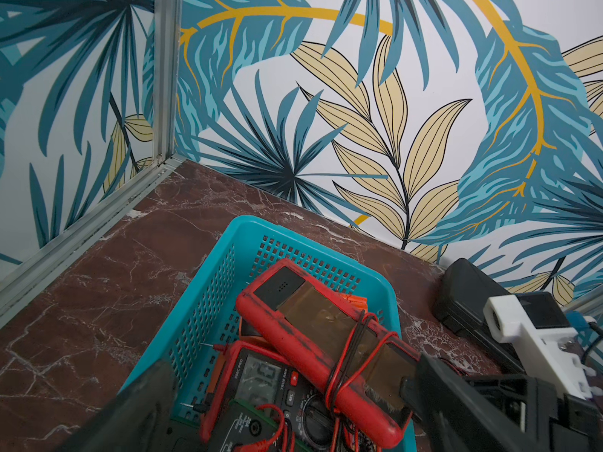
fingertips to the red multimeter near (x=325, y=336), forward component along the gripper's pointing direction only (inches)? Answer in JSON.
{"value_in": 4.4}
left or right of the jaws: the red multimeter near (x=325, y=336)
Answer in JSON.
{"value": "right"}
